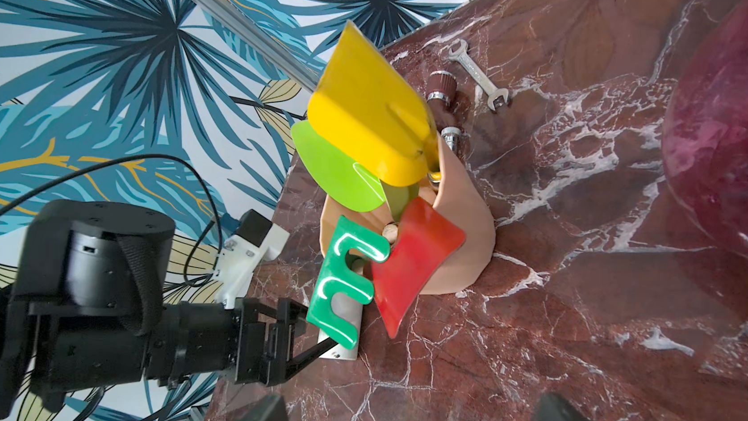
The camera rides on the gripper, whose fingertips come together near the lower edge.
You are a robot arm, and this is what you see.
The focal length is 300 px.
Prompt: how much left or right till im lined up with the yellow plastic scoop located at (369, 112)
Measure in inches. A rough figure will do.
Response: left by 1 in

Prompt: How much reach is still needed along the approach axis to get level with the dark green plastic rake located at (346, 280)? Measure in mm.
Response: 101 mm

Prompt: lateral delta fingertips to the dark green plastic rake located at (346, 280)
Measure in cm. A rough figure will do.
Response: left by 4 cm

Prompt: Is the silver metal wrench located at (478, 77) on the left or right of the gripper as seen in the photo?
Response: right

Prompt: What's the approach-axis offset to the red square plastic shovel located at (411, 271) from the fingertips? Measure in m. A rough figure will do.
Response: 0.08 m

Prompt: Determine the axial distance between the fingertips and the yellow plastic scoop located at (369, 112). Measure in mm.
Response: 119 mm

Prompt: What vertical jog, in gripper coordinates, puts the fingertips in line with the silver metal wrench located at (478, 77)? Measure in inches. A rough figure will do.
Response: up by 3 in

